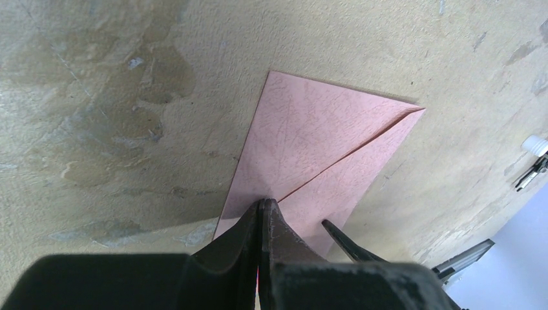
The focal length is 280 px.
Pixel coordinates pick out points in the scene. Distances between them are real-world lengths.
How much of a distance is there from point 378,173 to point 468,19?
0.336 ft

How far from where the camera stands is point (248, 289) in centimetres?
9.0

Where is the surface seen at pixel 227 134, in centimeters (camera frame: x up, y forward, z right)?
(1.0, 11.3, -2.1)

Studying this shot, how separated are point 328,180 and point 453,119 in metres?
0.115

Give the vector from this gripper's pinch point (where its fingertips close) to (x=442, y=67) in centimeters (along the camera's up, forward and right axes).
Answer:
(7.7, 1.2, 10.4)

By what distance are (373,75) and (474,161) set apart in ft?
0.722

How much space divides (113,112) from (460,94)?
20.7cm

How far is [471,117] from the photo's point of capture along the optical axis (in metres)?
0.219

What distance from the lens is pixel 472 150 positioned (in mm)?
265

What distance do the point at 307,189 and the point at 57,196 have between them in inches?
4.59

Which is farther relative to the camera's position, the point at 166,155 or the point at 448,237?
the point at 448,237

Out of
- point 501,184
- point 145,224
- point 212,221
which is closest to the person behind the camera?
point 145,224

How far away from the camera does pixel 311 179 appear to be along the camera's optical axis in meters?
0.160

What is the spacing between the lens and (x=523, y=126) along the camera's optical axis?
29.8 cm

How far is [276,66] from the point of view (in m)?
0.106

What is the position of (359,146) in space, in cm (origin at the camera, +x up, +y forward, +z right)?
(0.7, 16.4, 4.8)

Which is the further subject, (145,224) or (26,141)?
(145,224)

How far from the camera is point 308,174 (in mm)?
156

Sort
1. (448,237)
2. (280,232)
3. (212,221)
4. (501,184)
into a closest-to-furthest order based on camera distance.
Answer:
1. (280,232)
2. (212,221)
3. (501,184)
4. (448,237)

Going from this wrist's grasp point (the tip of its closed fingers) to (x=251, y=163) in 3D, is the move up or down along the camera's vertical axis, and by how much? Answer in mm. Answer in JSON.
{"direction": "up", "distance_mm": 21}

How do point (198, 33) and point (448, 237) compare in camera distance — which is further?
point (448, 237)

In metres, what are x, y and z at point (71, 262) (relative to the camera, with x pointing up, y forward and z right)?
(-0.013, 0.033, -0.025)

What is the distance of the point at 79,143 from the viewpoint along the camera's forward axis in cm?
8.8

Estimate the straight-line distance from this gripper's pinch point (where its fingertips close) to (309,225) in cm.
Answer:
5.6

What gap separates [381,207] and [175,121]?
193 millimetres

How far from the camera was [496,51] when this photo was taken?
0.179 metres

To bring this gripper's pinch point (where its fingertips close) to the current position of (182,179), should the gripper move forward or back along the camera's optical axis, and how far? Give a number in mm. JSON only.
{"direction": "back", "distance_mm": 33}
